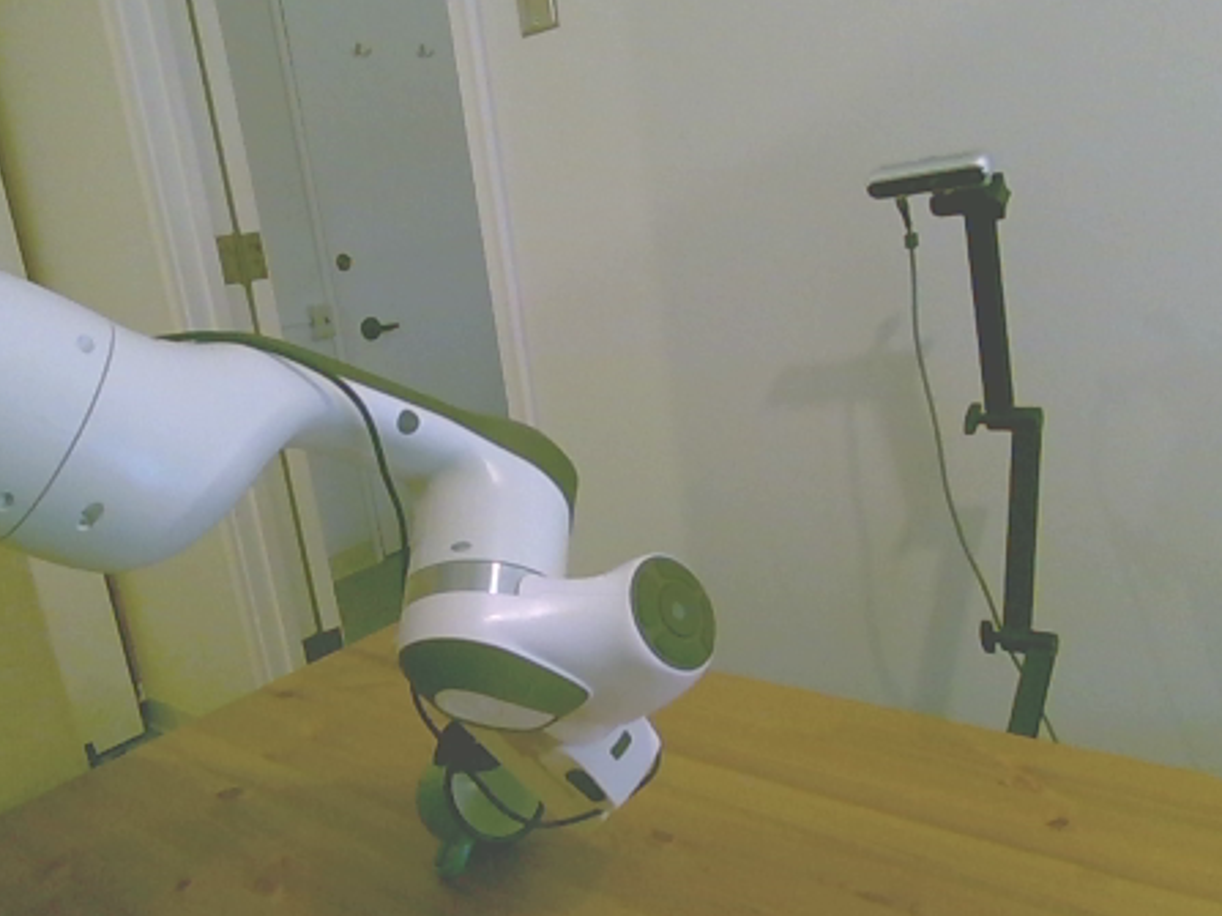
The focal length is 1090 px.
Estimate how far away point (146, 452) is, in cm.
45.2
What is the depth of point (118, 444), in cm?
44.4
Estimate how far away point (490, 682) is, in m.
0.587
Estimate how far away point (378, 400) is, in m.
0.590
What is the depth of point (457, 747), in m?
0.831
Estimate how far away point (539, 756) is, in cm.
71.1
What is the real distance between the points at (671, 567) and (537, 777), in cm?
23.6
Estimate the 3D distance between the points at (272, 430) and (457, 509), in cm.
13.9
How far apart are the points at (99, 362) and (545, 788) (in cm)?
45.8
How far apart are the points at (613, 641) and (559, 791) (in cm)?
22.2
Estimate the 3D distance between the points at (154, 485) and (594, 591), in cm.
24.4
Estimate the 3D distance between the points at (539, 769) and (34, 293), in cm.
46.8
